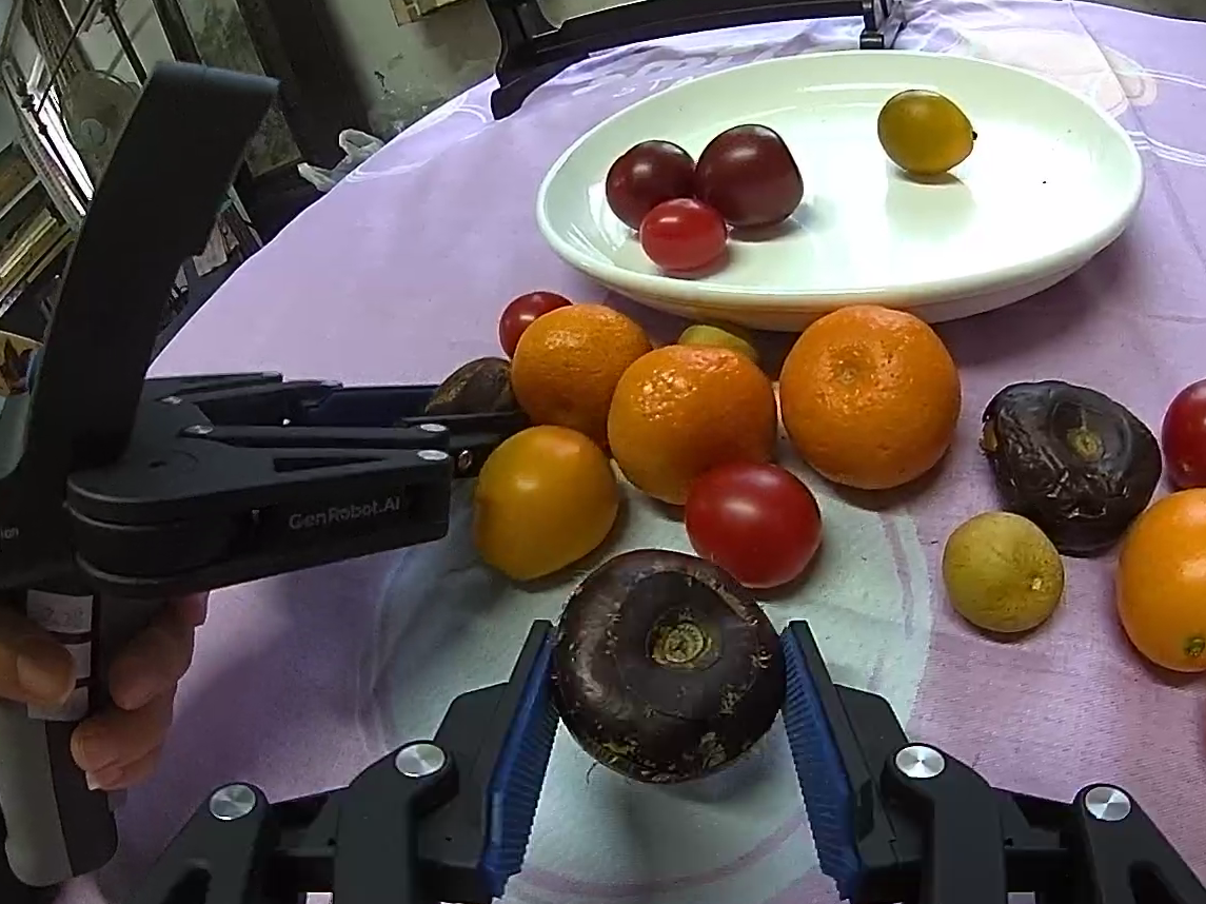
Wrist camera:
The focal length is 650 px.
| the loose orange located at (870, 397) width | 45 millimetres |
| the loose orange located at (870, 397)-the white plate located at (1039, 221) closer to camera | the loose orange |
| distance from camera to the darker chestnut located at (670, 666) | 109 millimetres |
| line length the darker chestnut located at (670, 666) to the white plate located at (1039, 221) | 218 millimetres |
